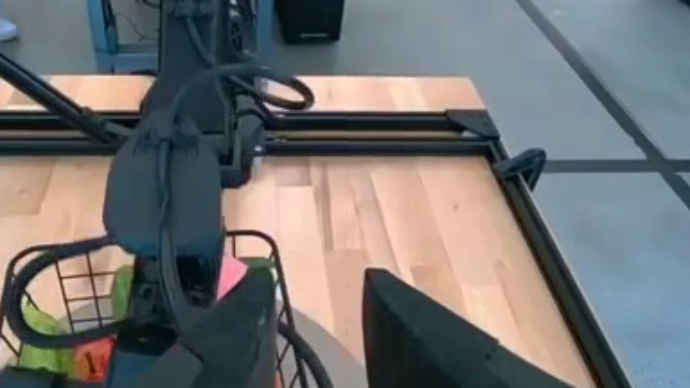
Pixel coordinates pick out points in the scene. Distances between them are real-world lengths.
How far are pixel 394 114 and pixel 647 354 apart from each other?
129.5 cm

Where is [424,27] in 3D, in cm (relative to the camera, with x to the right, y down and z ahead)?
(39.8, -86.0, 309.6)

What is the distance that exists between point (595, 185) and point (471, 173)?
1.666 m

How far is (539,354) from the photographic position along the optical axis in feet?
1.988

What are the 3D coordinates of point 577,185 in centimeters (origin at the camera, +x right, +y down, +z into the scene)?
(84.6, -2.8, 228.1)

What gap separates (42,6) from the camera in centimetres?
267.7

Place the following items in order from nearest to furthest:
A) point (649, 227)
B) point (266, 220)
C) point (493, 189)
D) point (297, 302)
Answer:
point (297, 302)
point (266, 220)
point (493, 189)
point (649, 227)

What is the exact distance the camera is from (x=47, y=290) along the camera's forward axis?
0.570 m

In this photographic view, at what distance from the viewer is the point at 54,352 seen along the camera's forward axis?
0.402m

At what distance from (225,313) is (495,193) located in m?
0.728

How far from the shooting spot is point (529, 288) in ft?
2.193

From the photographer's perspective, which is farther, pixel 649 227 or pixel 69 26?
pixel 69 26

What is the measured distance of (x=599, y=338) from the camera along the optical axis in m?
0.617

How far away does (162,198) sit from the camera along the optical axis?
1.010ft

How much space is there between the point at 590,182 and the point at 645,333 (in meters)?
0.676

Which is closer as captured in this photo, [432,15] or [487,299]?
[487,299]

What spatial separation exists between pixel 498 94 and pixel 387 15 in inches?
32.13

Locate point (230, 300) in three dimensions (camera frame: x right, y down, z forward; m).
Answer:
(-0.019, 0.017, 0.092)

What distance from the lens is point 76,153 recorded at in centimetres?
73.0

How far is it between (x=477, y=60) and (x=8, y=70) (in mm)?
2540

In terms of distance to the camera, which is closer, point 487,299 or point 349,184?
point 487,299

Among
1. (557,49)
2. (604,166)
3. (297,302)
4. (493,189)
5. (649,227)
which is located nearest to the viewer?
(297,302)

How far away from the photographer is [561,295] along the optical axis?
0.658 metres
